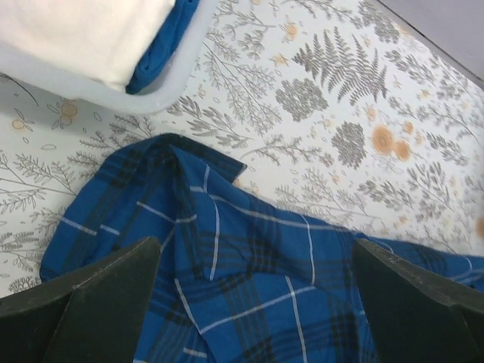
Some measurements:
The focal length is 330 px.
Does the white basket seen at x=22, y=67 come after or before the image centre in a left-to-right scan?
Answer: before
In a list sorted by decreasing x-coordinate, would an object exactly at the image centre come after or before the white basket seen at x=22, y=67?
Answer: before
